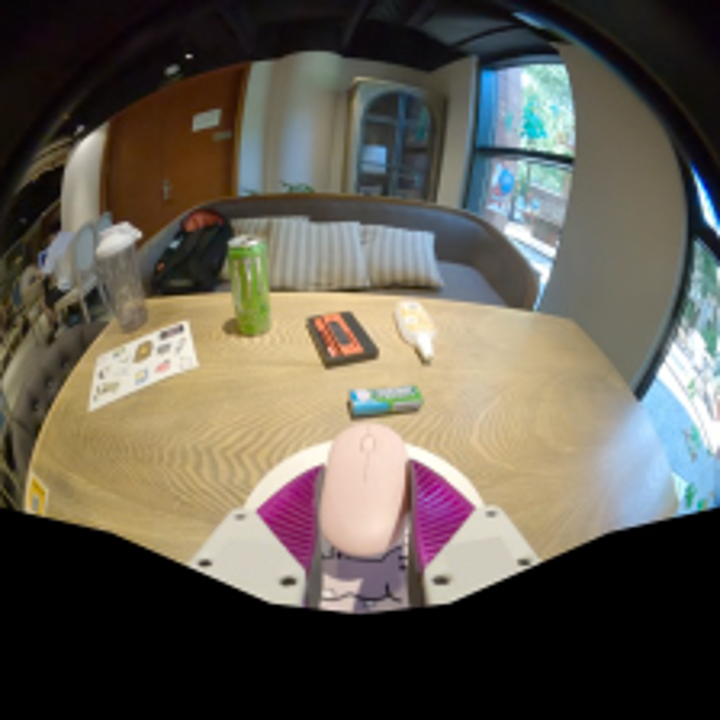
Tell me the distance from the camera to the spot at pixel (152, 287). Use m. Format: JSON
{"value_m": 1.03}
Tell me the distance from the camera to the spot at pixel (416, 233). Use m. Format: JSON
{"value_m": 1.26}
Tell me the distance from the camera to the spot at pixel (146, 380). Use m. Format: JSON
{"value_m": 0.32}
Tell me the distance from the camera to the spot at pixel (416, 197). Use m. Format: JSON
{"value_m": 2.37}
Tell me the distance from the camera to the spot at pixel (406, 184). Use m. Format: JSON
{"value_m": 2.27}
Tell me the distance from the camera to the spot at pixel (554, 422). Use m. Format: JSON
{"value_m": 0.32}
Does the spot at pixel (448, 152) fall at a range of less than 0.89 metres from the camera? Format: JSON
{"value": false}
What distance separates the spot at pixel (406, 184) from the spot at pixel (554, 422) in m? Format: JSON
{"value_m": 2.62}
